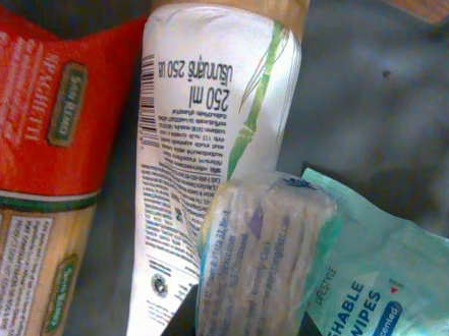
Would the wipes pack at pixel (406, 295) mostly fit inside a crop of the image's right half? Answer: yes
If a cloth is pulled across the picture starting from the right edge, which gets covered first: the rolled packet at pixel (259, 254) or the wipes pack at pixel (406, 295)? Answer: the wipes pack
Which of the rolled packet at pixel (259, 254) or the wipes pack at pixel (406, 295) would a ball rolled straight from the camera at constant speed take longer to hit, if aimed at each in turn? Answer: the wipes pack
